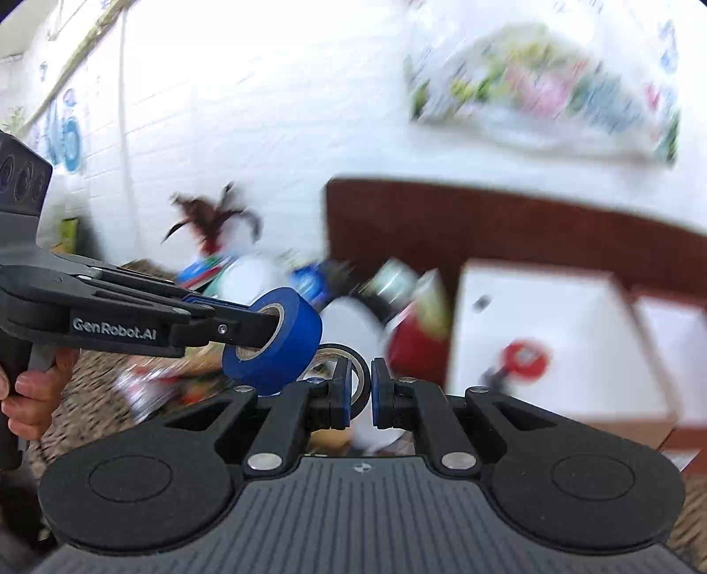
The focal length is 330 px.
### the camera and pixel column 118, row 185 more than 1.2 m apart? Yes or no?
No

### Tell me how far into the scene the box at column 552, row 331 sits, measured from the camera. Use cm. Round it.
~53 cm

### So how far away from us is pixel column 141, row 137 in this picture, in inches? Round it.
~27 in

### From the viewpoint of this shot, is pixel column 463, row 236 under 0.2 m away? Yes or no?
No

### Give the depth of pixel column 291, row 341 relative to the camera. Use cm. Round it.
~14 cm

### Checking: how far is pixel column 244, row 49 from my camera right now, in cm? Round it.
~52 cm

